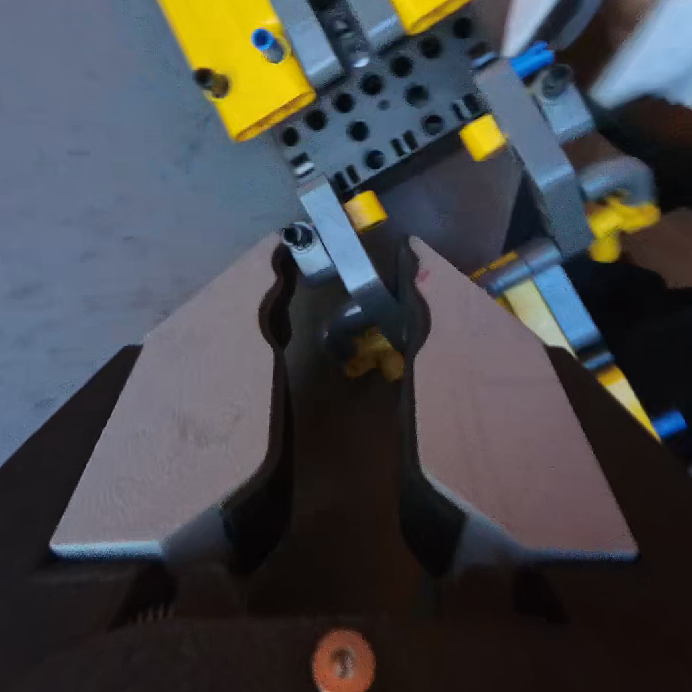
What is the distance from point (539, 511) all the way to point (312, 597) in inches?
3.52

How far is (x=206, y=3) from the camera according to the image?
0.115 metres

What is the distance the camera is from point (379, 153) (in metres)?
0.128

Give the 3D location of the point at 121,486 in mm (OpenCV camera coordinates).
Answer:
(-29, 18, 73)

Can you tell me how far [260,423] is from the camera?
8.1cm

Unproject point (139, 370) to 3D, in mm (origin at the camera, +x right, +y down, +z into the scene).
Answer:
(-34, 3, 90)

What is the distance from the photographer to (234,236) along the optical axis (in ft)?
0.480

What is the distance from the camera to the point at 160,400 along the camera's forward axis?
8.5cm

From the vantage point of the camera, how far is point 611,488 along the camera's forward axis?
0.072 m

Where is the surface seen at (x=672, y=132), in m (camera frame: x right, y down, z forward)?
(0.206, -0.136, 0.327)

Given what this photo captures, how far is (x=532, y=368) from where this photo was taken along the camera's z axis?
9.0 centimetres

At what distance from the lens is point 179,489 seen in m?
0.072

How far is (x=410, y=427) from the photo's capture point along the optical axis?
8.0 centimetres
